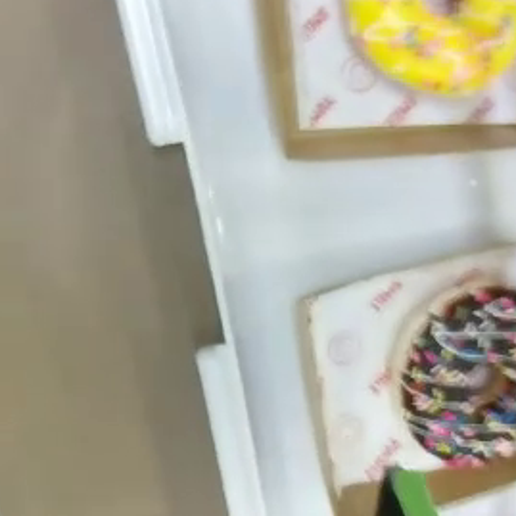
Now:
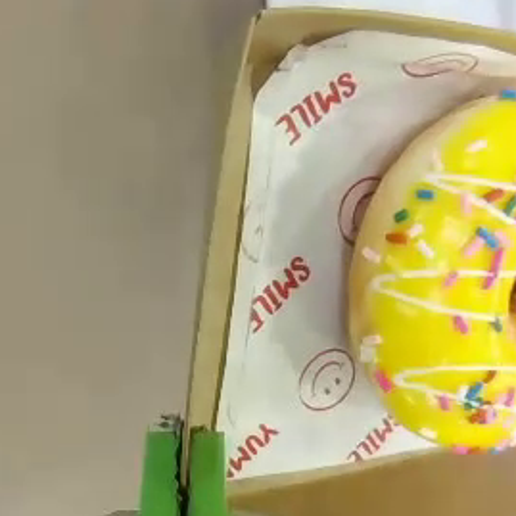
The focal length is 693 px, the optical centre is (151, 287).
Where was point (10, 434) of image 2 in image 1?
out of view
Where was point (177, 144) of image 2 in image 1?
[11, 92]
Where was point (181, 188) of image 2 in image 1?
[24, 149]
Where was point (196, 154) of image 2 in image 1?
[36, 101]
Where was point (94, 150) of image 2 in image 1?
out of view
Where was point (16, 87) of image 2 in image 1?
out of view
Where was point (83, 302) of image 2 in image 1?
out of view
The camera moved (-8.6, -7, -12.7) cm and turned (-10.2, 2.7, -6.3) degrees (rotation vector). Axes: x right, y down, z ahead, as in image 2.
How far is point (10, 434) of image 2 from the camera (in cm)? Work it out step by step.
Match in image 1: out of view, so can't triangulate
Depth ~ 51.6 cm
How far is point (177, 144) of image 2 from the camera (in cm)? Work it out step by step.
Match in image 1: (11, 92)
Lens distortion: too large to triangulate
Depth ~ 43.0 cm
